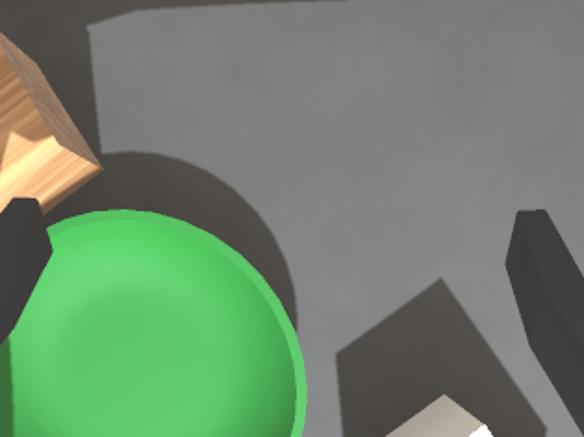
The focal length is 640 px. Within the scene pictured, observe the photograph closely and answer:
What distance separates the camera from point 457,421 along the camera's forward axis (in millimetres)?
176

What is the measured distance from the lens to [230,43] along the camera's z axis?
0.210m

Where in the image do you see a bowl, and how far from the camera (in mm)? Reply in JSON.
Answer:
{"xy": [143, 386], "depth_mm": 198}

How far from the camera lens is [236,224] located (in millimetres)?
206

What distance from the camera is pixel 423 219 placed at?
0.681ft
